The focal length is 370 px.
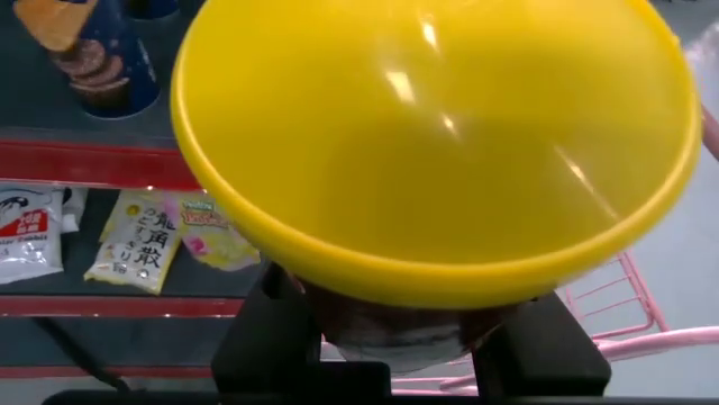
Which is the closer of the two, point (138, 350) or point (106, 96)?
point (106, 96)

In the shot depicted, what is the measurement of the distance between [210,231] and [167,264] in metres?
0.13

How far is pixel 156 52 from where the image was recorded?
376mm

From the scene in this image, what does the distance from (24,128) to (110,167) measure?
0.228 feet

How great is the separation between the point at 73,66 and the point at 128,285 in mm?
484

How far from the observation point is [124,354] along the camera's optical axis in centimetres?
95.4

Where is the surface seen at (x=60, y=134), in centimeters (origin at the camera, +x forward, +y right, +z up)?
(31.1, -24.1, 5.3)

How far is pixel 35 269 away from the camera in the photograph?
25.27 inches

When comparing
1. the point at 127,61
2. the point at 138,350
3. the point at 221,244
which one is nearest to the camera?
the point at 127,61

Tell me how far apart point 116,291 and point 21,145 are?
0.42m

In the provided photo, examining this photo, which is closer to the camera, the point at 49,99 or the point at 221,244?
the point at 49,99

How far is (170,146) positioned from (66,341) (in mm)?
939

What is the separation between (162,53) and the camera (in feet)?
1.24

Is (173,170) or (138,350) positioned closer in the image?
(173,170)

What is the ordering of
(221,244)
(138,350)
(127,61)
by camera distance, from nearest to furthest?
(127,61), (221,244), (138,350)

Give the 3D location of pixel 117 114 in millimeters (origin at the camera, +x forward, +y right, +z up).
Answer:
(318, -199, 71)

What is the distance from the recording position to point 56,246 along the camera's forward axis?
65.8 centimetres

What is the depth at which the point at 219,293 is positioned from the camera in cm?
66.5

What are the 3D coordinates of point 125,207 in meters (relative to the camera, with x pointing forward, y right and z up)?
(0.699, -0.423, -0.015)

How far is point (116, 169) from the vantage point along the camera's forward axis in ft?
1.06

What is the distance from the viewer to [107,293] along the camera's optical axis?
0.65 m

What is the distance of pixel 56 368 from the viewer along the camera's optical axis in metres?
0.93

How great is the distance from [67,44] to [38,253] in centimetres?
55.2
